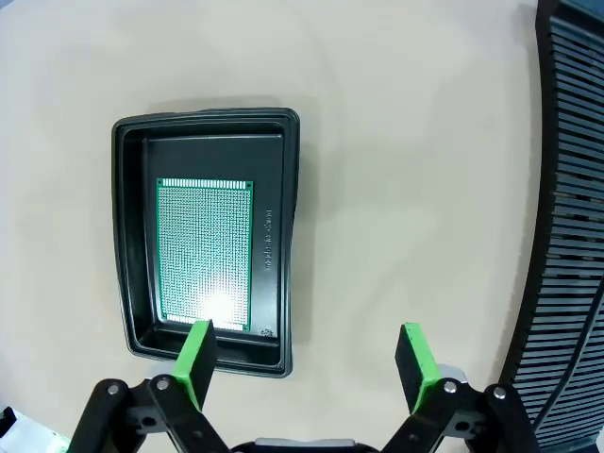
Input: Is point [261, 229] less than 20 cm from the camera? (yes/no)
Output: no
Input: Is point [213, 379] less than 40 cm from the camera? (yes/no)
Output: yes
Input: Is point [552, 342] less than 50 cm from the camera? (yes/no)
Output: yes
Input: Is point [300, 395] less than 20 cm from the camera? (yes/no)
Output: no
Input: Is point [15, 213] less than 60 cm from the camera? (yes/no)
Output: yes
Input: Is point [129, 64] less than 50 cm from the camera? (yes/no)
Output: yes
